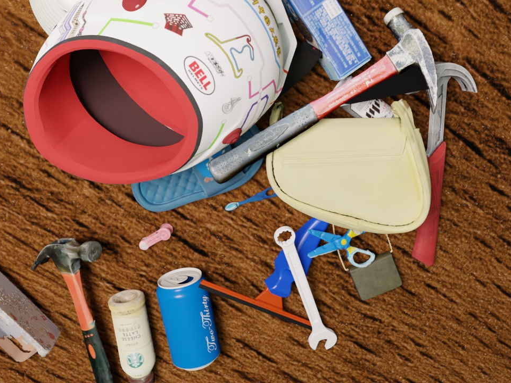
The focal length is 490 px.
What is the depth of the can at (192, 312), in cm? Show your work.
Edge pixels: (177, 269), (200, 369)
Real size: about 16.2 cm
Size in pixels = sqrt((200 - 177)^2 + (369 - 269)^2) = 103 px
Distance from the camera = focal length * real size / size in pixels = 490 * 16.2 / 103 = 77.1 cm
